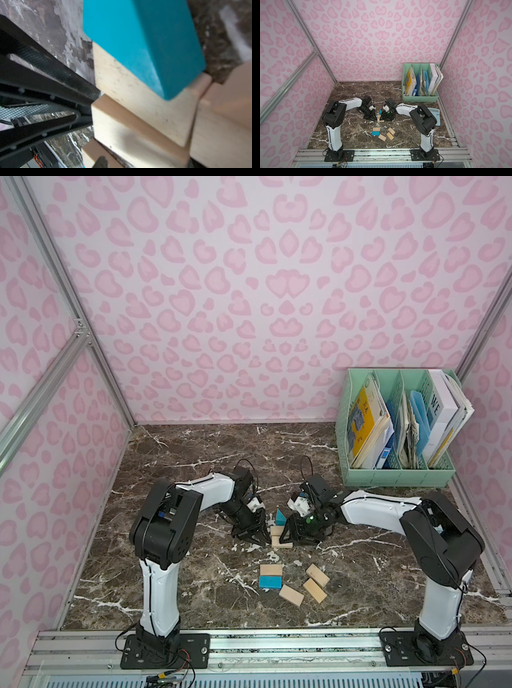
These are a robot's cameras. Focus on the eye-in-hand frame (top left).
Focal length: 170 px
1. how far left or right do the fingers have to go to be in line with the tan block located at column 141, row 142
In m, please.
left by 0.003
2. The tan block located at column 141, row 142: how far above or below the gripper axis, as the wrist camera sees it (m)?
up by 0.016
